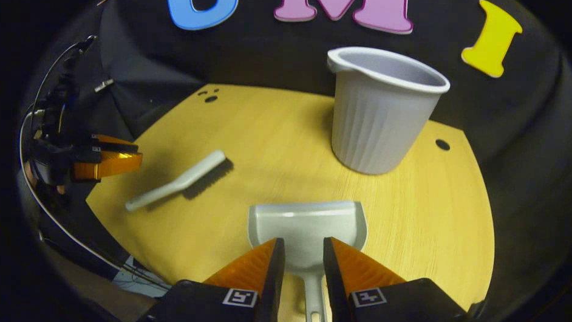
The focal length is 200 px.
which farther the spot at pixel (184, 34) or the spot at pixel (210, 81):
The spot at pixel (210, 81).
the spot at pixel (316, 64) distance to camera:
0.536 metres.
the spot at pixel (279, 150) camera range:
0.480 metres.
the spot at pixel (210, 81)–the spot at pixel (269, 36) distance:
0.415 metres.
